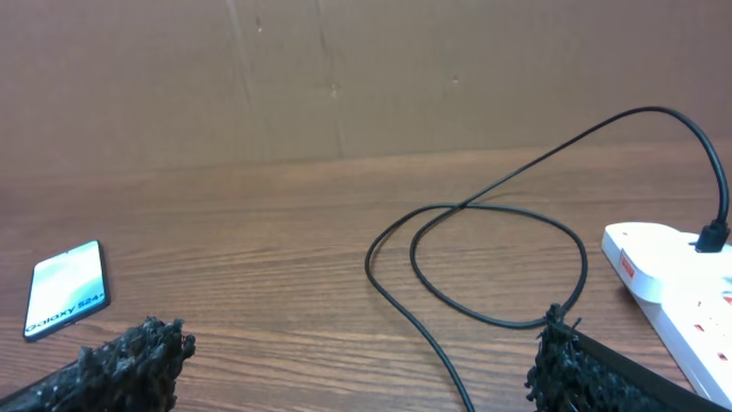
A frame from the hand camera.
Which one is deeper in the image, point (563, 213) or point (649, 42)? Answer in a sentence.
I think point (649, 42).
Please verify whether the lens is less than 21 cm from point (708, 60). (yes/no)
No
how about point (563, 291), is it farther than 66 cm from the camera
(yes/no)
No
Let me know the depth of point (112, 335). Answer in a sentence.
Its depth is about 35.6 cm.
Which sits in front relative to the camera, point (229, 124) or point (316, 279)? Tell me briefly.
Looks like point (316, 279).
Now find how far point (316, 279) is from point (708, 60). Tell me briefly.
Best guess: 59.1 cm.
